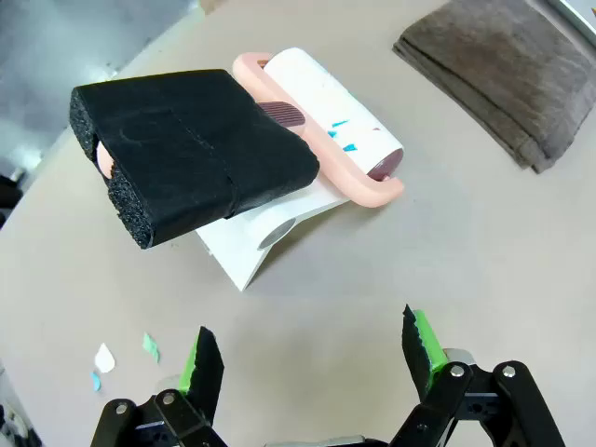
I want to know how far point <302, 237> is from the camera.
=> 0.243 m
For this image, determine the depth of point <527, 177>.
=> 0.227 m
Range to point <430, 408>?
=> 0.078 m
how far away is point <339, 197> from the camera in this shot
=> 0.181 m
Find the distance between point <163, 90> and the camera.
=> 0.128 m
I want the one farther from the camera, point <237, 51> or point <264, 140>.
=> Point <237, 51>
